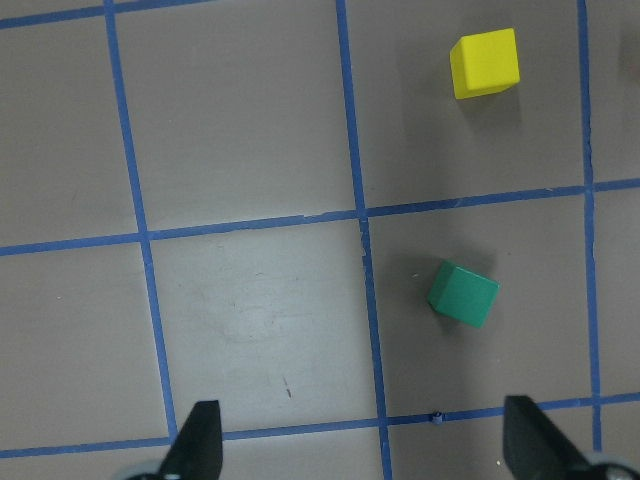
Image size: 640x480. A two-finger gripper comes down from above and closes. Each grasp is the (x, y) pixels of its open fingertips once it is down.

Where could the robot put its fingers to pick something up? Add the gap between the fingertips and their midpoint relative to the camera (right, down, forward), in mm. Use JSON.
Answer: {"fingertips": [[419, 308], [497, 273]], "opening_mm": 88, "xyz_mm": [141, 51, 483]}

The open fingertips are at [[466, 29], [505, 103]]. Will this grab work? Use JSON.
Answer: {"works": true}

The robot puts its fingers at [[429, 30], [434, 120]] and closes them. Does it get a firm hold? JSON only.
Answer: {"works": false, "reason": "misses"}

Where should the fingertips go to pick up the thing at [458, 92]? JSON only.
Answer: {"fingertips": [[475, 23], [485, 112]]}

